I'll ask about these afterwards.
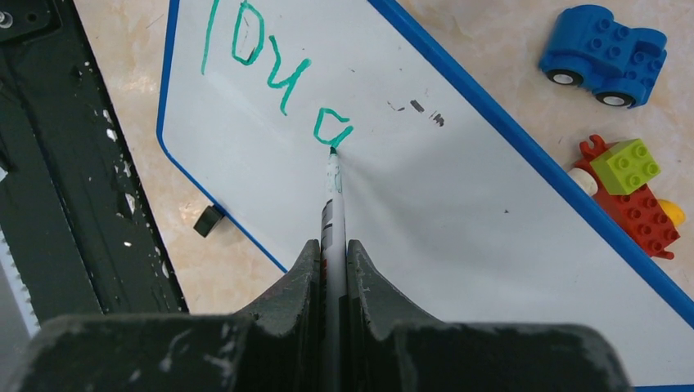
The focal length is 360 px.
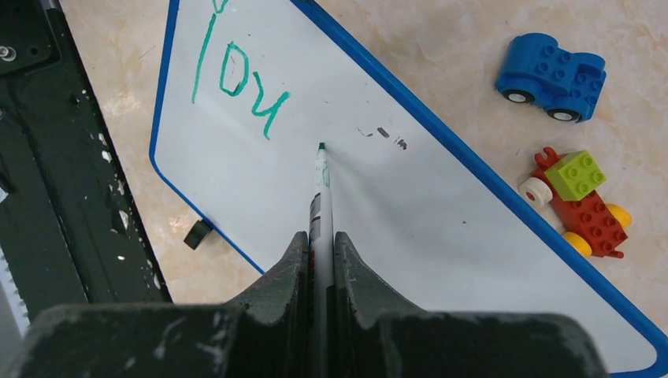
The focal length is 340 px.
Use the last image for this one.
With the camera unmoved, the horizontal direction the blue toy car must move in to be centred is left.
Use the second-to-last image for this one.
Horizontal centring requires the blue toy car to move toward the left.
